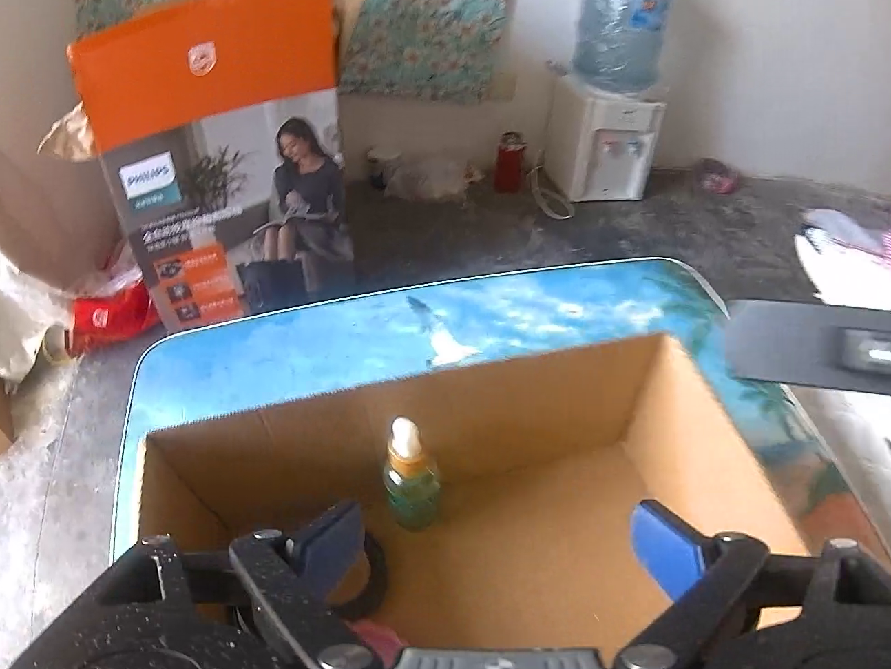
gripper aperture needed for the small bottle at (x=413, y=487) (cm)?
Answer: From the image, the width of the small bottle at (x=413, y=487) is estimated at 3.3 cm.
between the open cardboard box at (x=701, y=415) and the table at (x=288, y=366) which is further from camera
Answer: Between the table at (x=288, y=366) and the open cardboard box at (x=701, y=415), the one that lies farther from the camera is the table.
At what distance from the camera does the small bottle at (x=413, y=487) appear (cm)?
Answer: The small bottle at (x=413, y=487) is at a depth of 29.4 cm.
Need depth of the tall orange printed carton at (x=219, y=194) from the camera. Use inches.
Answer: In camera coordinates, the tall orange printed carton at (x=219, y=194) has a depth of 31.1 in.
